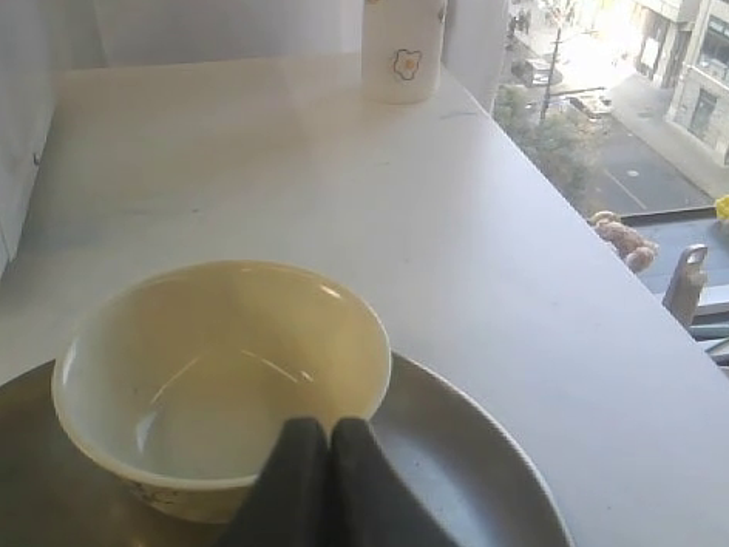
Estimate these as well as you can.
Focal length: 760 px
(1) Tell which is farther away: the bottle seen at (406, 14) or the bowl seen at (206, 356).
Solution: The bottle
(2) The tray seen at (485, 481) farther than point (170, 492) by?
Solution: Approximately 7.2 cm
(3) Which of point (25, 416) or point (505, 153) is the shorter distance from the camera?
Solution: Point (25, 416)
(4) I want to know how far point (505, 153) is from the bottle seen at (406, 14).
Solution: Approximately 14.3 cm
